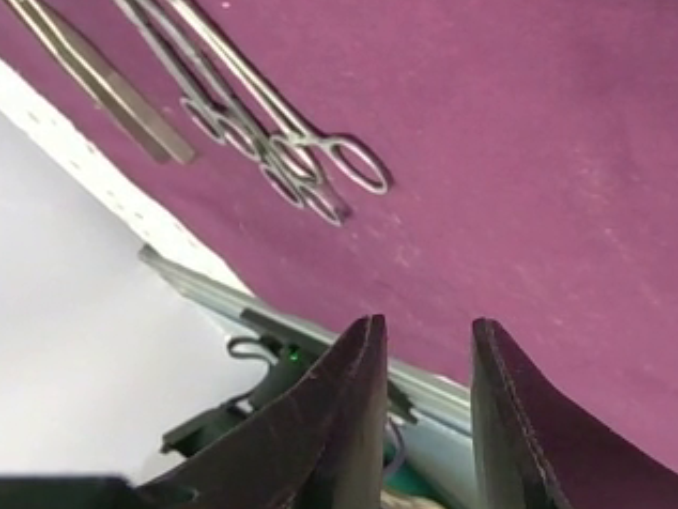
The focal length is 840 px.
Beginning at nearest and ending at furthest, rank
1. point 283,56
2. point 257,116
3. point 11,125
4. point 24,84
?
point 283,56 → point 257,116 → point 24,84 → point 11,125

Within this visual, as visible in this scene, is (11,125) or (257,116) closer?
(257,116)

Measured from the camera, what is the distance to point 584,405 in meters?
0.372

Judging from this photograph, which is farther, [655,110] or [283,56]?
[283,56]

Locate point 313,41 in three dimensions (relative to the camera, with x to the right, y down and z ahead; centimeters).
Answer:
(-0.7, -6.4, 25.2)

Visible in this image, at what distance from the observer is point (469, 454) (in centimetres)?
67.4

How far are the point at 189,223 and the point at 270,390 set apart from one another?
0.541 feet

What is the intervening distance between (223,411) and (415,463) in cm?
23.3

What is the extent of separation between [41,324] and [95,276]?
0.067 m

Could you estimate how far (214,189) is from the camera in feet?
1.544

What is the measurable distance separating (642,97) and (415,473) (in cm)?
71.3

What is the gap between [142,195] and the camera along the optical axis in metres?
0.651

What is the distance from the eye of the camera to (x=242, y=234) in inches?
20.11

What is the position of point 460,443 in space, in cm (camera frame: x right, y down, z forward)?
(9.6, 14.8, 65.6)

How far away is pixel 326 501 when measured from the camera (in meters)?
0.071

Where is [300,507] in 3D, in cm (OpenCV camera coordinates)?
(-0.3, 1.9, 6.6)

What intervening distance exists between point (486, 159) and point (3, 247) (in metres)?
0.681

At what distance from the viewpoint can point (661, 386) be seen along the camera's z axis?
0.298 meters

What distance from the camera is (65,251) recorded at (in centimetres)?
85.9

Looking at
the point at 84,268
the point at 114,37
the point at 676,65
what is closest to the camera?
the point at 676,65

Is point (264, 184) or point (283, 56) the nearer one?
point (283, 56)

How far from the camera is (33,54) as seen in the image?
474 millimetres

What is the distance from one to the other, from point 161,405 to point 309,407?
90.2 cm
